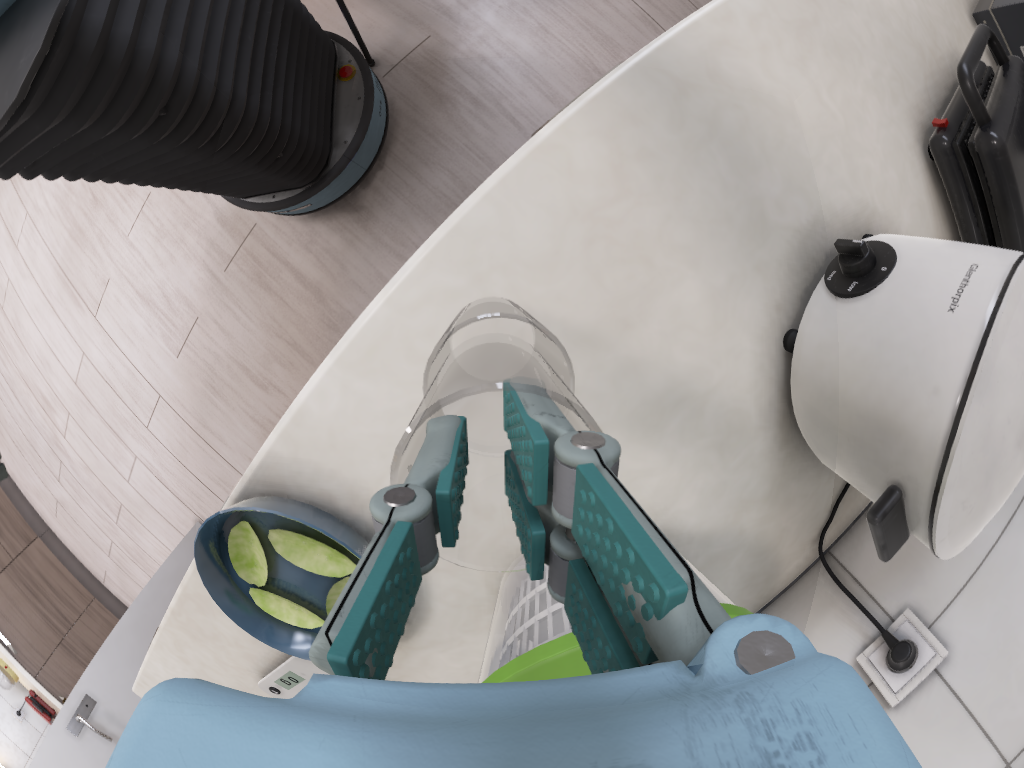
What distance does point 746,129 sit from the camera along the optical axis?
0.843ft

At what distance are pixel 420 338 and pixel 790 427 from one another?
35.3 cm

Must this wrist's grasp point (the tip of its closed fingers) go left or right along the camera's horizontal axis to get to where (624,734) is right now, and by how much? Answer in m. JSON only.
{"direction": "right", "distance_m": 0.017}

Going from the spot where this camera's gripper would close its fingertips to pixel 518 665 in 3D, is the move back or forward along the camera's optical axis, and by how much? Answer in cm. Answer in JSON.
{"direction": "forward", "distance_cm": 9.0}

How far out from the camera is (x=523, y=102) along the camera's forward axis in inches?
39.47

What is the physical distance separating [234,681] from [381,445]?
54.3 centimetres

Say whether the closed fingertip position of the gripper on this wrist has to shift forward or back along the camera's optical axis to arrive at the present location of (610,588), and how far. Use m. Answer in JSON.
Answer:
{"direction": "back", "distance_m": 0.063}

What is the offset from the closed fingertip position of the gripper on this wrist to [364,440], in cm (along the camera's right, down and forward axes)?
(-11.1, 2.1, 18.8)

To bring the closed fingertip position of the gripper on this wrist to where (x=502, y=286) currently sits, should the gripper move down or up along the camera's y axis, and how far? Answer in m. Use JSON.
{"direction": "up", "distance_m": 0.093}

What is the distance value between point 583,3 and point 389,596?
148.8 centimetres

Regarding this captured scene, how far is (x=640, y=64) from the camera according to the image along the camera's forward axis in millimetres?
239

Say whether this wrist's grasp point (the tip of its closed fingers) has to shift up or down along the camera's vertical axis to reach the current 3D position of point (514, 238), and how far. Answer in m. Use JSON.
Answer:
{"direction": "up", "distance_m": 0.125}

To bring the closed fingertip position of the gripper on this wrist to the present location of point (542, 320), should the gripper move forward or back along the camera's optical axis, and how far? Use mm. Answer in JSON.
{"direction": "forward", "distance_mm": 169}

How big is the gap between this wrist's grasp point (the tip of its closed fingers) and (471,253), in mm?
190

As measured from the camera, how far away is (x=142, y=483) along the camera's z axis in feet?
4.212

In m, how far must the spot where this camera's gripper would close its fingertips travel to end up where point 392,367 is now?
0.193

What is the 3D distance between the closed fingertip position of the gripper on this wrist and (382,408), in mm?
203

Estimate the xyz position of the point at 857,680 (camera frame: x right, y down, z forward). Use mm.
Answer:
(36, 31, 25)

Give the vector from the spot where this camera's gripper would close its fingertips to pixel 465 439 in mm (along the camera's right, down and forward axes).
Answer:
(-8, -6, 7)

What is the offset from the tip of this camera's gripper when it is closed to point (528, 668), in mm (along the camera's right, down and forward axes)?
(17, 149, 85)
